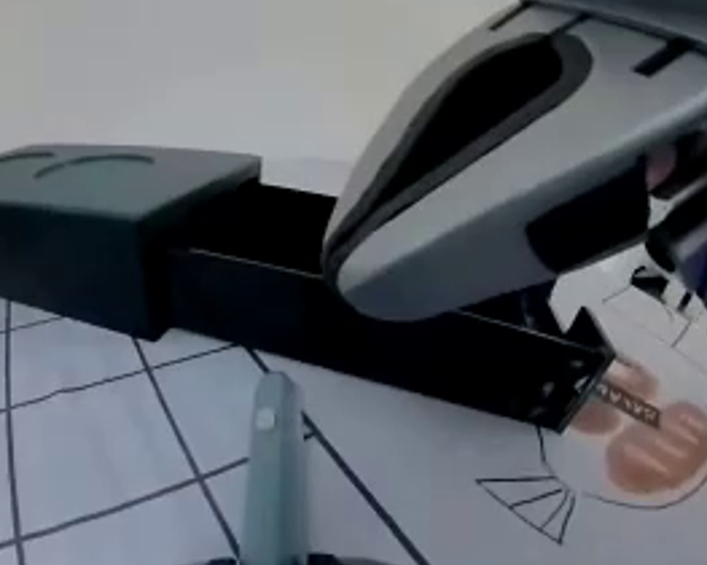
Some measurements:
How far from the camera would you say the surface at (568, 146) is (cm)? Roughly is fine.
8cm
How far from the camera would you say the surface at (79, 256) is (cm)? Roughly is fine.
17cm
How far from the camera would you say the utility knife at (272, 491) is (cm)? Roughly is fine.
11cm
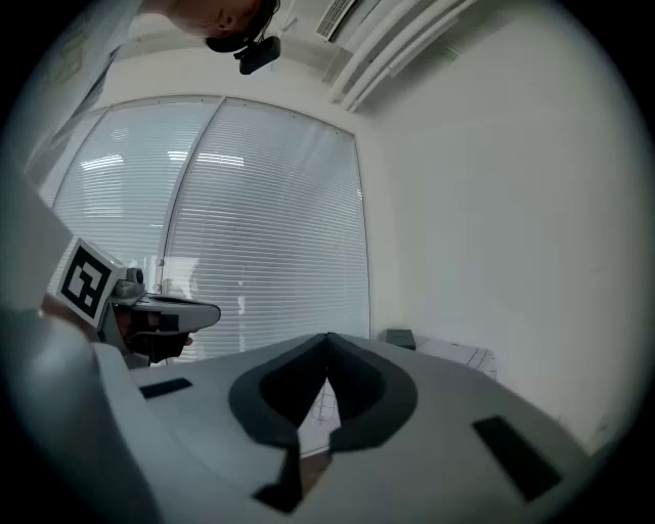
How far from the camera would you say the box at (398, 337) is (cm)? Roughly is fine.
75cm
How far from the camera would you say the surface at (350, 219) is (cm)? Roughly is fine.
98cm
How far from the camera would you say the surface at (383, 230) is (cm)? Roughly is fine.
106cm
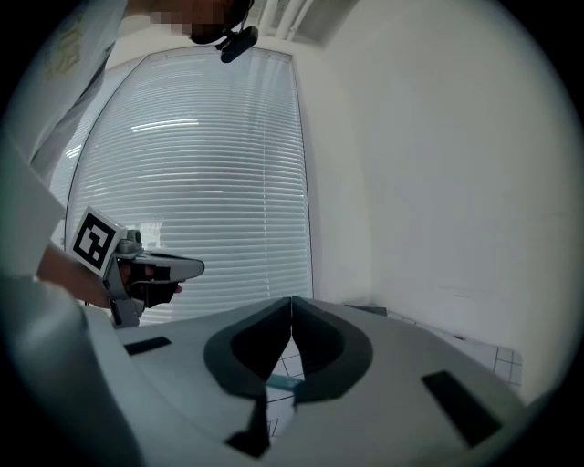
How far from the camera would you say the surface at (402, 258) is (cm)? Roughly is fine.
42cm
How far from the camera would you say the surface at (265, 140) is (cm)? Roughly is fine.
48cm
How far from the camera would you say the surface at (188, 229) is (cm)? Roughly is fine.
38cm
